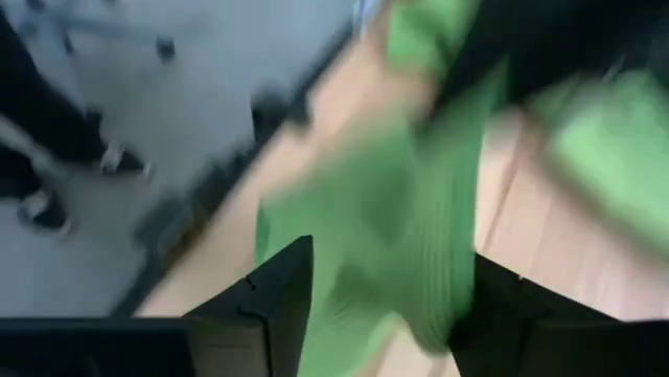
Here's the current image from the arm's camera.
Q1. Give the depth of the point at (441,303) relative to the camera. (in m)
A1. ~0.090 m

Q2. Checking: how far is the point at (497,319) from my camera right now, in m?
A2. ~0.067 m

Q3. Quick one: depth of the point at (116,265), in m?
A3. ~0.974 m

Q4. Q: distance between the point at (109,350) and the point at (246,80), in m?
A4. ~1.376 m

Q5. Not the pixel distance, the real one: how far is the point at (116,265) from the point at (497,319), in m?
A5. ~1.144 m

Q6. Is the point at (328,199) further back in the scene than the point at (109,350)? Answer yes or no.
A6. Yes

